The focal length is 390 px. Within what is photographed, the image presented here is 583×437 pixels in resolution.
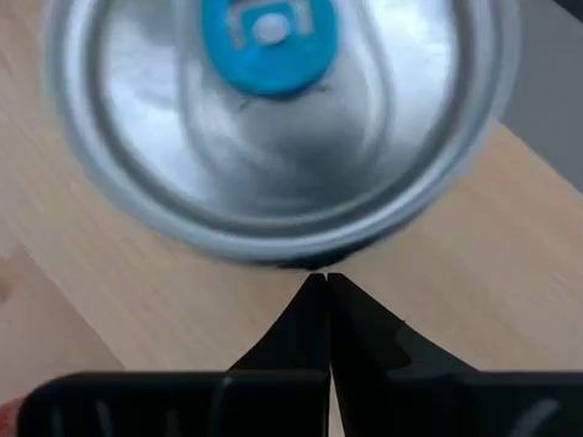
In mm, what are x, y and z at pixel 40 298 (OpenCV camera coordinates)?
(-210, 67, 328)

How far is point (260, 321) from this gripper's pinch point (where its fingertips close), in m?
0.071

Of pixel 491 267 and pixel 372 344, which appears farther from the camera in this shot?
pixel 491 267

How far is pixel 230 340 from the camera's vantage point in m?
0.170

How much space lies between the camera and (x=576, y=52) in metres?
1.091

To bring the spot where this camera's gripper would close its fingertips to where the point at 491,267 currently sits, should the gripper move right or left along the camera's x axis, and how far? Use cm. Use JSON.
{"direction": "right", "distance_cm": 7.5}

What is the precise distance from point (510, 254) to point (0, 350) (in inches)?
14.98

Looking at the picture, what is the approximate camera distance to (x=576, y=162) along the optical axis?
105.6 cm

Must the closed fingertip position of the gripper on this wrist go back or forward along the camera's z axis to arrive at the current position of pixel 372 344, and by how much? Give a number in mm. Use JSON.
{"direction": "back", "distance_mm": 42}

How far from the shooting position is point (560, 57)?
3.586ft

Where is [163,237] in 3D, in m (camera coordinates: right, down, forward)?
(-0.058, 0.009, 0.179)

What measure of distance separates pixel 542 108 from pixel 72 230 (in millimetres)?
1243

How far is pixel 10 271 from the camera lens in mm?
332

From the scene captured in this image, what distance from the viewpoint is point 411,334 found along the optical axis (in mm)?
70

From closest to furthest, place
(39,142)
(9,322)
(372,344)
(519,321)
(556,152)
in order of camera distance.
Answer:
(372,344) → (519,321) → (39,142) → (9,322) → (556,152)

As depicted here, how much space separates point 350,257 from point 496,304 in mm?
65

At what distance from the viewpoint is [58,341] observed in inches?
12.65

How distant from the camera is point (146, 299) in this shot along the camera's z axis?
17.5 centimetres

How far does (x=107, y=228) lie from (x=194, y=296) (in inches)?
2.04

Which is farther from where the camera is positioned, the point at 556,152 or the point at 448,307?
the point at 556,152

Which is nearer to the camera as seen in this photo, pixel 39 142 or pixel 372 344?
pixel 372 344

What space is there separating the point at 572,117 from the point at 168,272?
1.257 meters

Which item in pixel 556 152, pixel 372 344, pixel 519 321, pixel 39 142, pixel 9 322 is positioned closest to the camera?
pixel 372 344

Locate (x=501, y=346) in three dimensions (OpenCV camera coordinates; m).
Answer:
(0.088, 0.054, 0.163)

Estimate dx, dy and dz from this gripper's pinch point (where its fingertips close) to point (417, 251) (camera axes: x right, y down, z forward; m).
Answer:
(0.044, -0.005, 0.062)

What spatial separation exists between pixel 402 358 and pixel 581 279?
0.149 m

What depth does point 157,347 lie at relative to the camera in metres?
0.172
